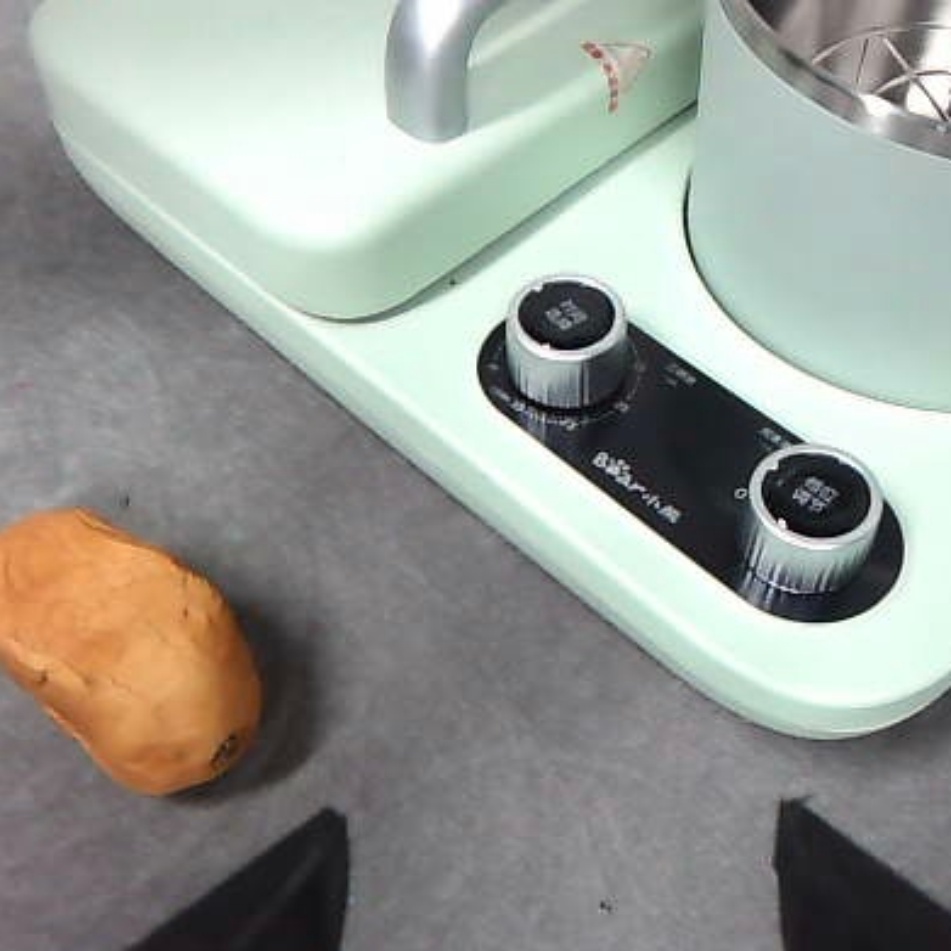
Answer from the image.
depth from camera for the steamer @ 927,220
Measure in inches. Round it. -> about 10 inches
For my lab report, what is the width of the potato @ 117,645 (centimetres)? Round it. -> about 5 centimetres
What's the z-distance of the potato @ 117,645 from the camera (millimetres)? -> about 277 millimetres
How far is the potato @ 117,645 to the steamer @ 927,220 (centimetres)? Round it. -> about 22 centimetres
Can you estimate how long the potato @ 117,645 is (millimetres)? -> about 89 millimetres
